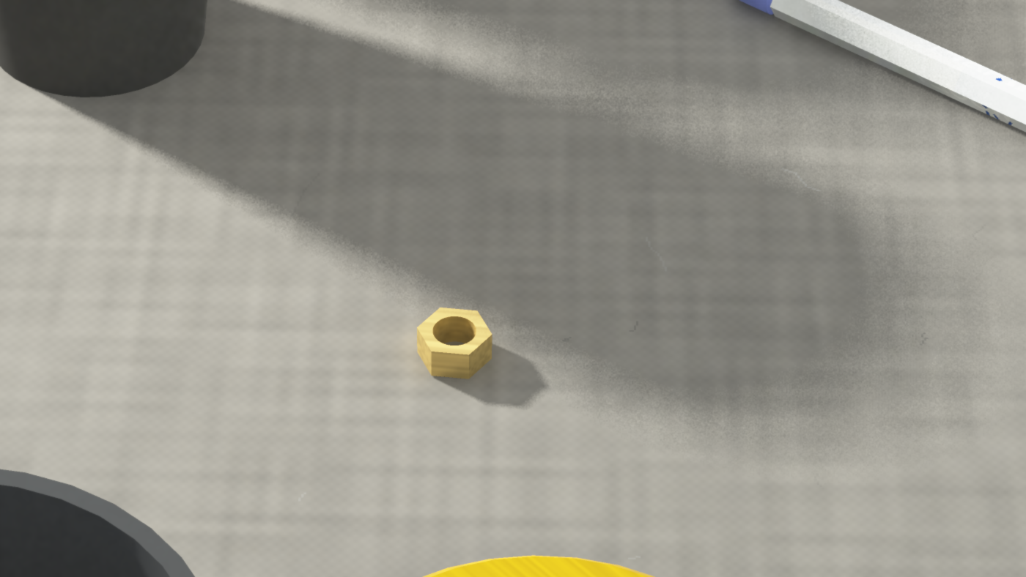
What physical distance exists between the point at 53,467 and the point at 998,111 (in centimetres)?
21.7

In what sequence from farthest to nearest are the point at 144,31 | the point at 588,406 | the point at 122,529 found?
the point at 144,31
the point at 588,406
the point at 122,529

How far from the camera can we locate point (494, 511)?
597 millimetres

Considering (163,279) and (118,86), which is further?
(118,86)

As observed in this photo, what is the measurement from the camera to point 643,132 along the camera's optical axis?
682mm

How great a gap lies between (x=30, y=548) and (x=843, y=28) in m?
0.298

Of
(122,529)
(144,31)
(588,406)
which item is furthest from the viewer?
(144,31)

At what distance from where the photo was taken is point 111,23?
2.209 ft

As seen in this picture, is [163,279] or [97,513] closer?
[97,513]

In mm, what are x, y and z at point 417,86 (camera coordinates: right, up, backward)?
(-21, 44, -693)

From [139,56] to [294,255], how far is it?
64 mm

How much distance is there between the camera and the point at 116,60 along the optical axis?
681 millimetres

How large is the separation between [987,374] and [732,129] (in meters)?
0.089

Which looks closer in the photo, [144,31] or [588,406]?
[588,406]

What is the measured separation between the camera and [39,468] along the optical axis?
0.604 metres

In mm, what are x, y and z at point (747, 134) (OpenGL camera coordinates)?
(50, 33, -682)

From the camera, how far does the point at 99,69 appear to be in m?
0.682

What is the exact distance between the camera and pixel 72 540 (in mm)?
450

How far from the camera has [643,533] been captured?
0.593 m

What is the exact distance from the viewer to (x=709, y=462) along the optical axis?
60.7 cm

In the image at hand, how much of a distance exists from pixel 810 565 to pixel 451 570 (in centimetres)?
8.2

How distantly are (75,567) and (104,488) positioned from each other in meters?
0.149

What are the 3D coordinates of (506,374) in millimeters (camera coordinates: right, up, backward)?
(-1, -17, -625)
